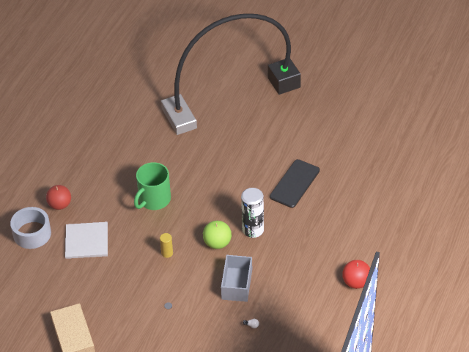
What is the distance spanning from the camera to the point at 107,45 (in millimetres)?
3964

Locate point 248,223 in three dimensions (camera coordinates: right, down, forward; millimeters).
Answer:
(33, 114, 3457)

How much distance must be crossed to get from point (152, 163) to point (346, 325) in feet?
2.109

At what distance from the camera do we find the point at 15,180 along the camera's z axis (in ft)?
11.949

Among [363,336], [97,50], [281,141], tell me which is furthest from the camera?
[97,50]

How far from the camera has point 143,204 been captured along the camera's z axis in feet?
11.637

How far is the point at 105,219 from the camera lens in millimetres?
3550

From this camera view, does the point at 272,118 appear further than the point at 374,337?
Yes

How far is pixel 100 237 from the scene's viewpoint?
137.95 inches

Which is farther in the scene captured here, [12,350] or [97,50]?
[97,50]

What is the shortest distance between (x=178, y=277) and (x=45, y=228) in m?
0.348

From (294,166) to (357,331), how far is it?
90.6cm

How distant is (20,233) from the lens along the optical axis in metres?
3.465

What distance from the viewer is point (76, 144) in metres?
3.719

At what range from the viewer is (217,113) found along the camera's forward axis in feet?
12.406

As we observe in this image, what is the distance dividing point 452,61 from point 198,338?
1127 mm

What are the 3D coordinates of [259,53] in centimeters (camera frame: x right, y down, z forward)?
(7.0, -33.8, 392.8)

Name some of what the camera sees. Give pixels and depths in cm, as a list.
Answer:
- tray (237, 278): 341.6 cm
- cylinder (166, 245): 342.8 cm
